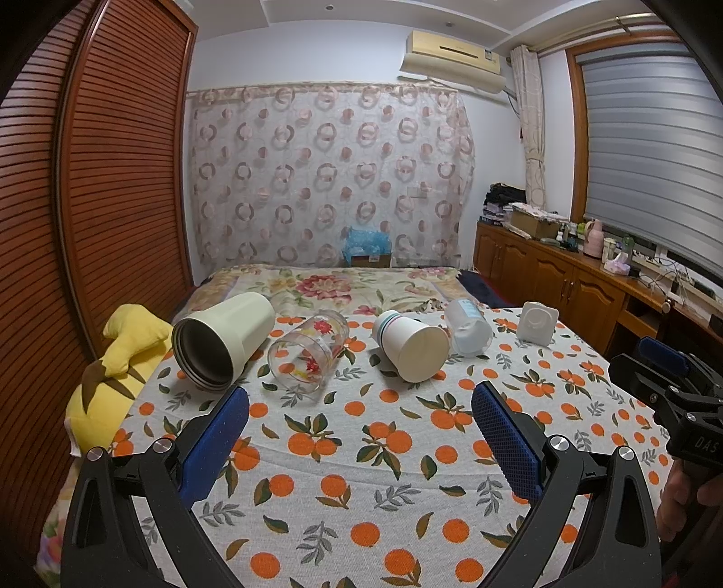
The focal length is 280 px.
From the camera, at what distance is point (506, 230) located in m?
1.855

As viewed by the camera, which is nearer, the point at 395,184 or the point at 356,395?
the point at 356,395

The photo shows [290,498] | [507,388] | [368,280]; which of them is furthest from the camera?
[368,280]

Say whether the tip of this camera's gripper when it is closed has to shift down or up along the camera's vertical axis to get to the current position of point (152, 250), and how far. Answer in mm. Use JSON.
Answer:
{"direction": "up", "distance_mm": 260}

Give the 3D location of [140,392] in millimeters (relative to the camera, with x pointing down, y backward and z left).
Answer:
(105, -250, 270)

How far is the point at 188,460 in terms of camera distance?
0.061 m

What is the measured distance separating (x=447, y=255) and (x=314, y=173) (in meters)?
1.271

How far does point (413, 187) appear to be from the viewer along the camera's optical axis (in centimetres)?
204.4

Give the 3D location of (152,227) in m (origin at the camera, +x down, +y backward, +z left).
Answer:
(-0.315, -0.837, 0.825)

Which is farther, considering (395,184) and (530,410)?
(395,184)

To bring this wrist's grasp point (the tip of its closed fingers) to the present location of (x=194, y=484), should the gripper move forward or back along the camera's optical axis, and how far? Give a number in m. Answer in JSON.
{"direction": "back", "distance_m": 0.073}

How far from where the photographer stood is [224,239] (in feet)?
6.610

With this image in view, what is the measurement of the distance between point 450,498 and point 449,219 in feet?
7.417

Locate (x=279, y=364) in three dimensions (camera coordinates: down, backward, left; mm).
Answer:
(70, -328, 101)

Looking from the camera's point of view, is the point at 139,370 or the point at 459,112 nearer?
the point at 139,370

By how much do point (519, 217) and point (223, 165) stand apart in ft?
7.402

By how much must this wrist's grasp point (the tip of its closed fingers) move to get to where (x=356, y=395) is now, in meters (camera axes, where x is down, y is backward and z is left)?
(0.061, -0.160, 0.005)

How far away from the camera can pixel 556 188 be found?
1653mm

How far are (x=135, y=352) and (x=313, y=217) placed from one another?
1.829m

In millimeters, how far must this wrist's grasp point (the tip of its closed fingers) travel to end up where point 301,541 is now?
138

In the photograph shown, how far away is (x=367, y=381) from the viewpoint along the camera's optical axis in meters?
0.313

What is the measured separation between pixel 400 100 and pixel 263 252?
65.25 inches

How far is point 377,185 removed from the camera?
2.029 metres

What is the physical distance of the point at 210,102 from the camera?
1.508 meters

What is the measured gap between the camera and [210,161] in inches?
68.05

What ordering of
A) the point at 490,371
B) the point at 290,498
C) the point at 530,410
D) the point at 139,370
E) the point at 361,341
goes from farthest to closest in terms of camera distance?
the point at 139,370
the point at 361,341
the point at 490,371
the point at 530,410
the point at 290,498

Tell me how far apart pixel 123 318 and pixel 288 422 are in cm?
49.3
